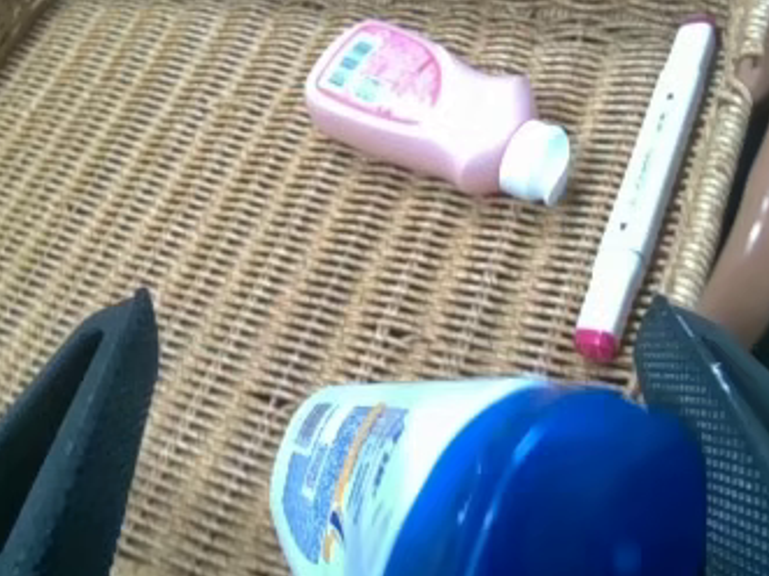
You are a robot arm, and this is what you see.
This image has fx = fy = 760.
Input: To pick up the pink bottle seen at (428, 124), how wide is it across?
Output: 1.7 inches.
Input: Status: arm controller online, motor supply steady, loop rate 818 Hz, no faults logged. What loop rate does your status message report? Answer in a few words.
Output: 818 Hz
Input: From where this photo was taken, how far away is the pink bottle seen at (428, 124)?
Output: 11.2 inches.
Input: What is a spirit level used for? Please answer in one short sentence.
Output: A spirit level is used to check whether a surface is perfectly horizontal or vertical.
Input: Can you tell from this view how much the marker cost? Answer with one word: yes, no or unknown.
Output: Unknown
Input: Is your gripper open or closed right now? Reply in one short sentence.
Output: My gripper is open, with its two fingers spread apart.
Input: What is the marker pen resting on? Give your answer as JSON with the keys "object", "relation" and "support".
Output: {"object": "marker pen", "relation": "on", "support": "woven wicker surface"}
